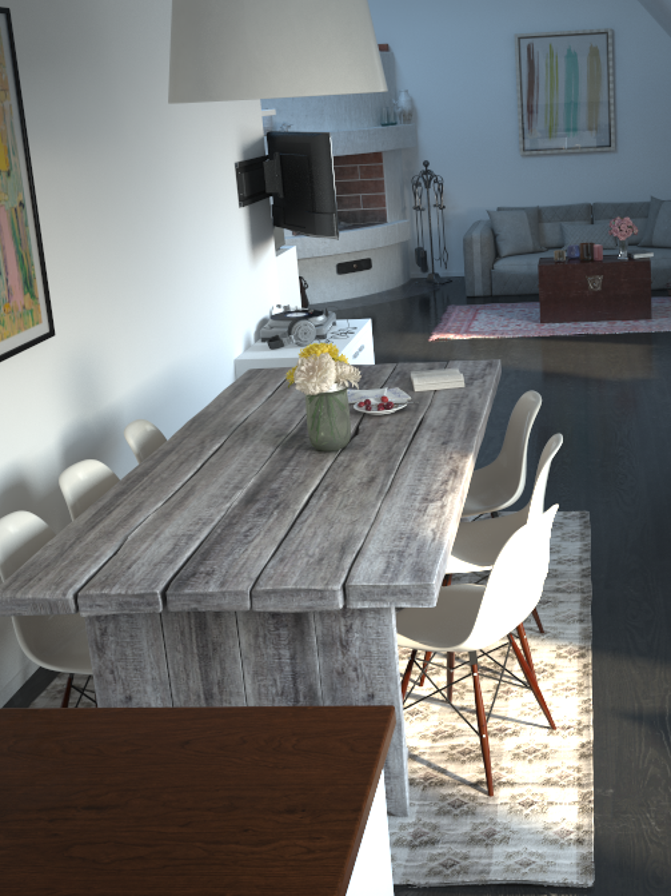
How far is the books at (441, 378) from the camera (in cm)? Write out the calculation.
Endpoints: (411, 381), (463, 376)
Actual size ≈ 21.4 cm
Size in the image = √((463 - 411)² + (381 - 376)²) = 52 px
Focal length ≈ 1180 px
Distance = focal length × actual size / size in the image = 1180 × 21.4 / 52 = 485.6 cm
